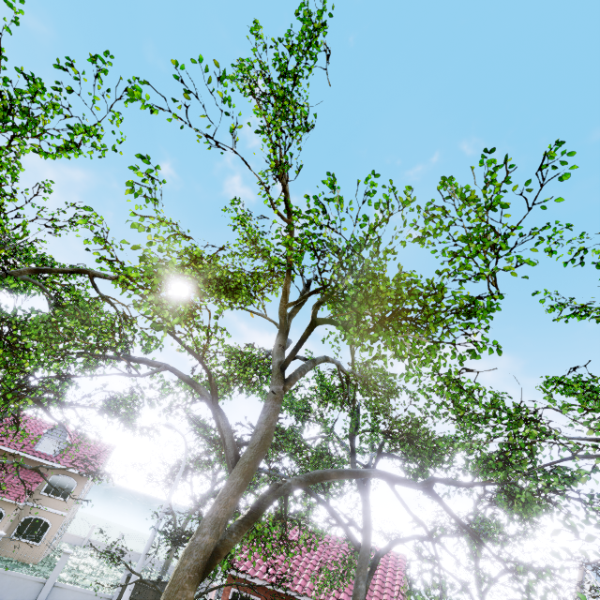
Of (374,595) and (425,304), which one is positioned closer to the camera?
(425,304)

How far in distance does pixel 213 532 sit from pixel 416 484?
4.39 m

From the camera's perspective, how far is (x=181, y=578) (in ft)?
14.5

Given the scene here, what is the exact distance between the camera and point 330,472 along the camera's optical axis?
6.18 m

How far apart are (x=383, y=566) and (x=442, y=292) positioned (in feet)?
73.2

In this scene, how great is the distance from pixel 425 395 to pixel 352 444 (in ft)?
23.1

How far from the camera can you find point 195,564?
456cm

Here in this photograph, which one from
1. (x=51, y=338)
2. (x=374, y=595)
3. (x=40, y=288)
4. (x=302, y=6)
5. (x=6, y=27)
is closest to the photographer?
(x=6, y=27)

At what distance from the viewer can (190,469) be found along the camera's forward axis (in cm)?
4009

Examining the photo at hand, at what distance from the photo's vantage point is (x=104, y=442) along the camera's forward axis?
107 ft

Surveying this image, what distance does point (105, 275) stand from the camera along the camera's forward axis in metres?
6.26

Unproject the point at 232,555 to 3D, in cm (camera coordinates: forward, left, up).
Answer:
(755, 169, -643)

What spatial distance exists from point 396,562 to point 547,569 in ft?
58.5

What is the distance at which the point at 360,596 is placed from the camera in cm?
1075

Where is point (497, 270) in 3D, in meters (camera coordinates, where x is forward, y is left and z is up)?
(4.93, -3.24, 0.49)

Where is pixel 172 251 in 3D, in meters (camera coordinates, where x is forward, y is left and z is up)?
(5.43, 2.30, 0.87)

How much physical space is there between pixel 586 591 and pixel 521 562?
2517 cm

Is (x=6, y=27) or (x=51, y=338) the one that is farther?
(x=51, y=338)

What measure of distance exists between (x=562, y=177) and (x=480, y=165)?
52.6 inches

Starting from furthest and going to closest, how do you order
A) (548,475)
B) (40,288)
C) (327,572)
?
(327,572)
(40,288)
(548,475)

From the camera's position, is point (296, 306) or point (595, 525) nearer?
point (595, 525)

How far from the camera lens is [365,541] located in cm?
1195

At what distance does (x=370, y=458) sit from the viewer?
15930 millimetres
